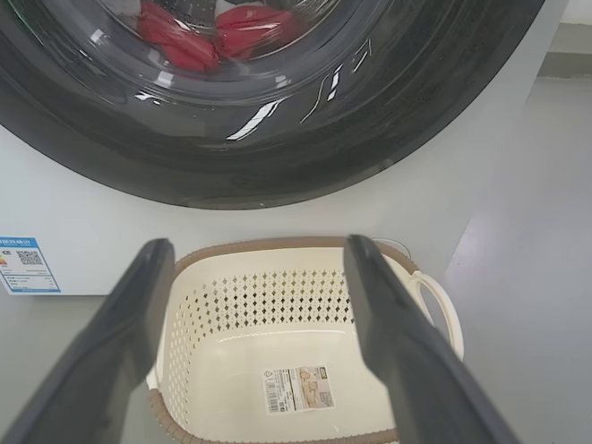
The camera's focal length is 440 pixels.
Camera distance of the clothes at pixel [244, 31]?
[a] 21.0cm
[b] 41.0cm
[b] 41.0cm
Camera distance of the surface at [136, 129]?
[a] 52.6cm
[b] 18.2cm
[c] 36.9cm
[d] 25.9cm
[c] 36.9cm
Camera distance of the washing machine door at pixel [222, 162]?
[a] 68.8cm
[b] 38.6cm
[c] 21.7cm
[b] 38.6cm
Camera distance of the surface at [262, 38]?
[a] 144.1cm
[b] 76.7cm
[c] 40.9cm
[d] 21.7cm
[c] 40.9cm
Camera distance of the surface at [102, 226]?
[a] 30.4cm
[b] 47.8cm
[b] 47.8cm
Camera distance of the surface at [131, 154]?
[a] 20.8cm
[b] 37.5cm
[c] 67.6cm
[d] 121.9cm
[b] 37.5cm
